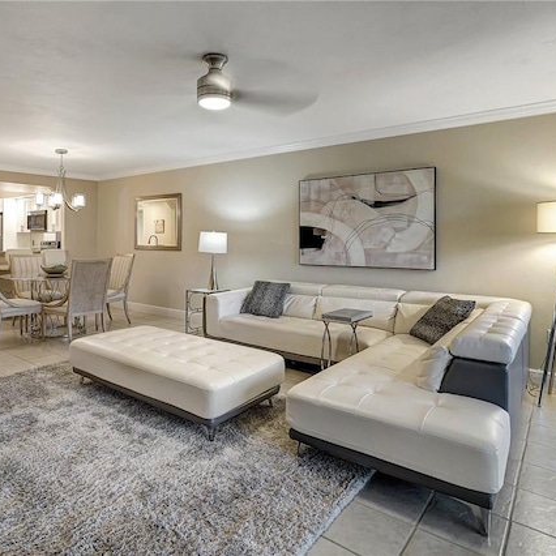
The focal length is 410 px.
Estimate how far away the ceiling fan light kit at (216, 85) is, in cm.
264.6
